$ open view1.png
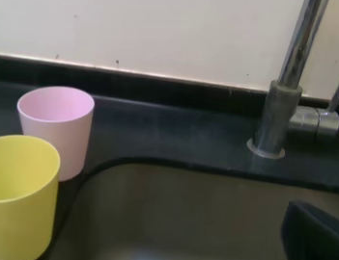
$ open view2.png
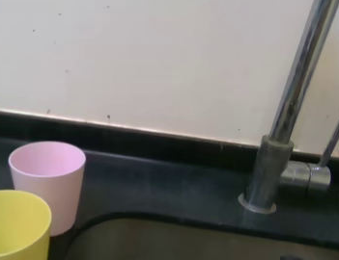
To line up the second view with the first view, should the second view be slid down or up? up
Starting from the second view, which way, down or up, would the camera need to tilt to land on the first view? down
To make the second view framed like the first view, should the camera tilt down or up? down
